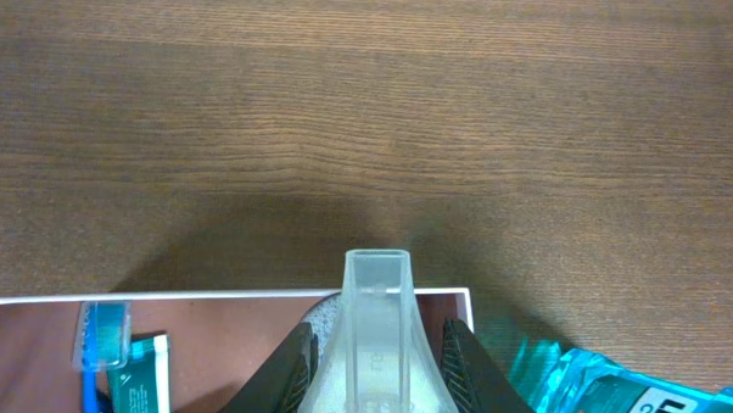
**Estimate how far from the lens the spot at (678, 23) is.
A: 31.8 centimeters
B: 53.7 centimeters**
A: 31.8 centimeters

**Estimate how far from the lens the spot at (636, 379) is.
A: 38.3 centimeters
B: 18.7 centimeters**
B: 18.7 centimeters

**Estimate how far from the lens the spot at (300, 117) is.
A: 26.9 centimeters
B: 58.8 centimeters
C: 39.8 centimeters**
A: 26.9 centimeters

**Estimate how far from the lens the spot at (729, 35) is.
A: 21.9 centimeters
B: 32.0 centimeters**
B: 32.0 centimeters

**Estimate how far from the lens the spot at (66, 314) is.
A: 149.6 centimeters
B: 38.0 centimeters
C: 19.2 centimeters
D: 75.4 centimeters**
C: 19.2 centimeters

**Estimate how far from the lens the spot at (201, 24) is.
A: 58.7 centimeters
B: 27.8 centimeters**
B: 27.8 centimeters

